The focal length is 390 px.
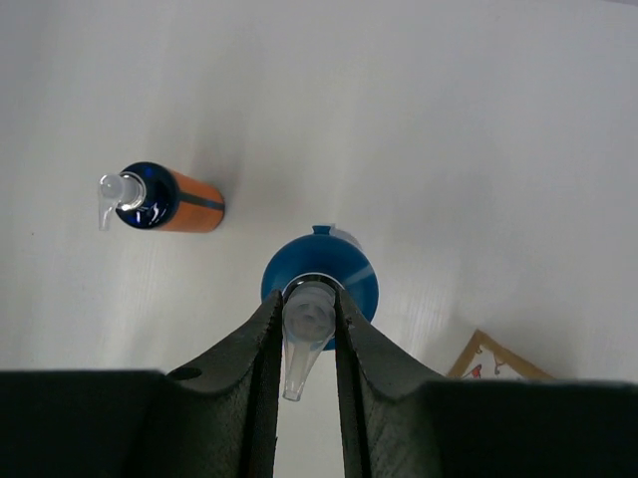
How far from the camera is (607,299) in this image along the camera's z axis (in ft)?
1.372

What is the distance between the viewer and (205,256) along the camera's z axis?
17.50 inches

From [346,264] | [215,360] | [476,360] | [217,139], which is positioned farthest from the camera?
[217,139]

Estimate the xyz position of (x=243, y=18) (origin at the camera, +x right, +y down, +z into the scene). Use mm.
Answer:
(-86, -256, 442)

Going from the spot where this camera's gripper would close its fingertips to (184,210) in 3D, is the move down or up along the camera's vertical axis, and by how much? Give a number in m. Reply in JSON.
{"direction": "up", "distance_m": 0.048}

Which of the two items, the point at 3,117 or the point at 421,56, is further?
the point at 3,117

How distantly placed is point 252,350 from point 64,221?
0.465 metres

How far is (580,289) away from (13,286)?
647mm

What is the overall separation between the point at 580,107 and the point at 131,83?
505 millimetres

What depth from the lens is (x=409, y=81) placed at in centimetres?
43.1

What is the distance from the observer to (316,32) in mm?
437

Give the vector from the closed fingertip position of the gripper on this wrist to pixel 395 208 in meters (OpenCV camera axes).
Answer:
(0.088, -0.057, 0.282)

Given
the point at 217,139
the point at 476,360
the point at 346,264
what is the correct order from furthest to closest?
the point at 217,139 > the point at 476,360 > the point at 346,264

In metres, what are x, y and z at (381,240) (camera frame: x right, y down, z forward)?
(0.069, -0.002, 0.432)

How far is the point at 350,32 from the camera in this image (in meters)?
0.435

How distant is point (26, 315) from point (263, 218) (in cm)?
30.6

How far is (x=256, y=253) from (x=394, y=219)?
0.158 m

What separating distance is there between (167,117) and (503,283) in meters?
0.421

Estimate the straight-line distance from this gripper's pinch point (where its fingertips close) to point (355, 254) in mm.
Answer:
39

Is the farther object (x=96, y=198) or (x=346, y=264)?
(x=96, y=198)

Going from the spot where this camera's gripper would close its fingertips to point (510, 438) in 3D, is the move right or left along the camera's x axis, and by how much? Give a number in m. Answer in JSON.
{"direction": "right", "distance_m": 0.019}

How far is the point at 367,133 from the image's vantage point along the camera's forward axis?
0.433m

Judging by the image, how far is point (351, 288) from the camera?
0.175 metres

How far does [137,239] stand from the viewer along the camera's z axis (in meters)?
0.449

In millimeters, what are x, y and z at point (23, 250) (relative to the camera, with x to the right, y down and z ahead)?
(-350, 10, 456)

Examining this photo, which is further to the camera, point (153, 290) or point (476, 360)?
point (153, 290)

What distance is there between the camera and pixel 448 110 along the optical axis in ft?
1.404
